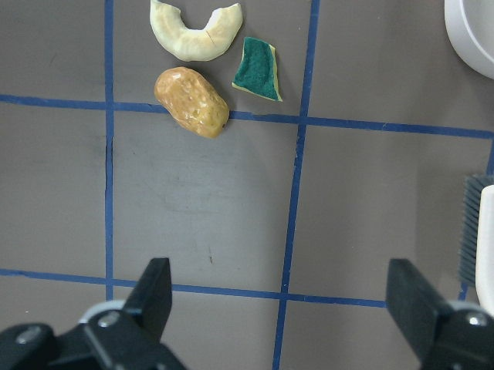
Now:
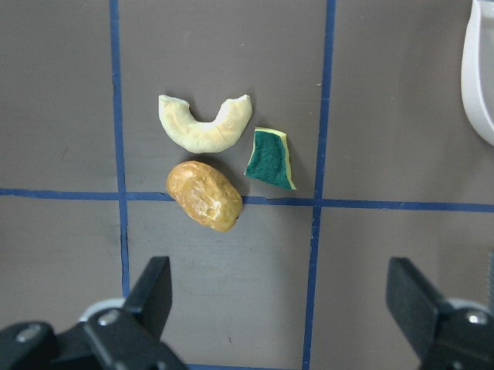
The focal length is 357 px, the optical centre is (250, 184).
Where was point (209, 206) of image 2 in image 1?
[196, 108]
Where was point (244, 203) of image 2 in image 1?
[231, 117]
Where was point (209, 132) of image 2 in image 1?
[199, 36]
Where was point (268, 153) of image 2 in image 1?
[256, 61]
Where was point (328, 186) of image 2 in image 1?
[314, 104]
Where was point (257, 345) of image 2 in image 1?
[237, 264]
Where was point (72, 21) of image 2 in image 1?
out of view
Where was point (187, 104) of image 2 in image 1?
[178, 10]
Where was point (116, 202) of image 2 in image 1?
[103, 111]
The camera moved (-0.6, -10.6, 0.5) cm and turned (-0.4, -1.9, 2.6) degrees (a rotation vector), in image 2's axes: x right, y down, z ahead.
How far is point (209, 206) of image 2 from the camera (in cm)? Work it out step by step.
Same point in image 1: (196, 108)
Lens distortion: small
With the camera's turn undone = (196, 108) rotated by (0.4, 1.9, -2.6) degrees = (205, 108)
Disparity in y = 108 - 206 = -98 px
Pixels from centre = 108 - 184 = -76 px
Depth = (focal length × move down - pixels from centre × move ahead) / disparity = (357 × (-10.6) - (-76) × 0.5) / (-98) = (-3784.2 - (-38)) / (-98) = -3746.2 / (-98) = 38.2 cm
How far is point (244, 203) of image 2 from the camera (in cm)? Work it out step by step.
Same point in image 1: (231, 117)
Lens distortion: small
With the camera's turn undone = (231, 117) rotated by (0.4, 1.9, -2.6) degrees = (240, 115)
Disparity in y = 115 - 203 = -88 px
Pixels from centre = 115 - 184 = -69 px
Depth = (focal length × move down - pixels from centre × move ahead) / disparity = (357 × (-10.6) - (-69) × 0.5) / (-88) = (-3784.2 - (-34.5)) / (-88) = -3749.7 / (-88) = 42.6 cm
